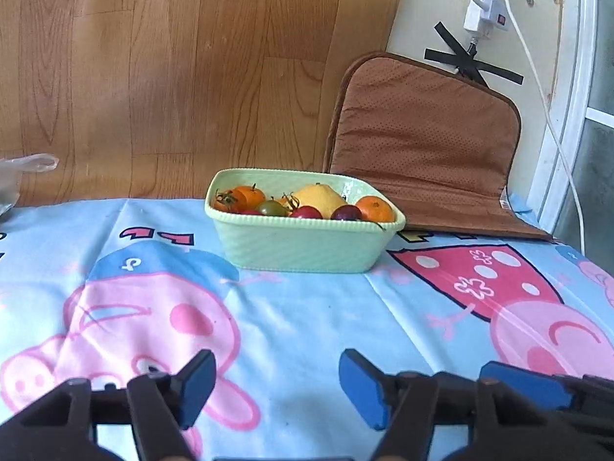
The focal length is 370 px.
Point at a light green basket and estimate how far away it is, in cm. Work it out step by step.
Pixel: (272, 243)
Edge pixels: (210, 217), (403, 225)
Span in the image = √((403 - 210)² + (225 - 217)²) = 193 px
Physical span ≈ 15.4 cm
Distance from the camera = focal length × physical span / span in the image = 370 × 15.4 / 193 = 29.5 cm
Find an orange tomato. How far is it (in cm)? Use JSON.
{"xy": [376, 210], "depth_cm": 30.1}
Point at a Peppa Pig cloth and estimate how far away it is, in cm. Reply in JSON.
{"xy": [106, 292], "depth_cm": 25.3}
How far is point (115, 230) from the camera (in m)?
0.351
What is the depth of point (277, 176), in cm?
41.7
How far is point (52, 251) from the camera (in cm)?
29.8
